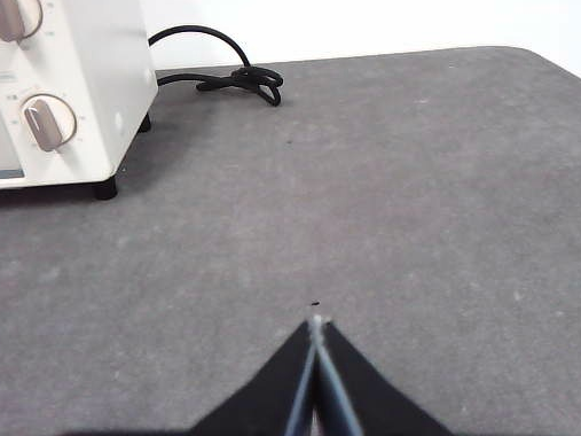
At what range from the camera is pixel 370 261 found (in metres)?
0.345

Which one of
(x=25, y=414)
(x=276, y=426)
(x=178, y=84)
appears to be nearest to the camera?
(x=276, y=426)

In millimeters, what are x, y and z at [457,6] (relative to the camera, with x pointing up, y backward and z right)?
(296, -723, 234)

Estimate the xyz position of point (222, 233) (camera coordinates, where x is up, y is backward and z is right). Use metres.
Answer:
(-0.012, -0.385, -0.050)

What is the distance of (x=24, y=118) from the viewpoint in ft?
1.235

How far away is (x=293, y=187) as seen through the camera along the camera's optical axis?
43.7cm

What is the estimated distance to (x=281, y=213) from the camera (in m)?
0.402

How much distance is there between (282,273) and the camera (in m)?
0.340

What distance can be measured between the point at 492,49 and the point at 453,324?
1.917 ft

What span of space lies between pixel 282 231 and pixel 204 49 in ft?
1.472

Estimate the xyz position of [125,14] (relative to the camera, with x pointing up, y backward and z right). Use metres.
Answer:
(0.176, -0.464, -0.142)

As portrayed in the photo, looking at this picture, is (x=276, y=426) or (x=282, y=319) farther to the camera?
(x=282, y=319)

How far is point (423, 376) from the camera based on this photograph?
26.1cm

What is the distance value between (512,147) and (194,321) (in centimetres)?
33.9

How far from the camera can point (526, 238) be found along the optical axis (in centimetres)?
35.5

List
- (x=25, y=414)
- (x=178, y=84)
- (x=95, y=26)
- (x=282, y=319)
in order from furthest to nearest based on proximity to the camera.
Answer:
(x=178, y=84), (x=95, y=26), (x=282, y=319), (x=25, y=414)

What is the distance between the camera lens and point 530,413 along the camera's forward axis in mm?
239

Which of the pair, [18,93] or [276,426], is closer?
[276,426]

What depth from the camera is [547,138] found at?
1.605 ft

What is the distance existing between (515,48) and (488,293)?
0.565m

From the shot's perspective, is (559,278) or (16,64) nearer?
(559,278)

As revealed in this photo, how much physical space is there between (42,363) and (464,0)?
0.687 metres

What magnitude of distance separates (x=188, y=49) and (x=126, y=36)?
28.6 centimetres
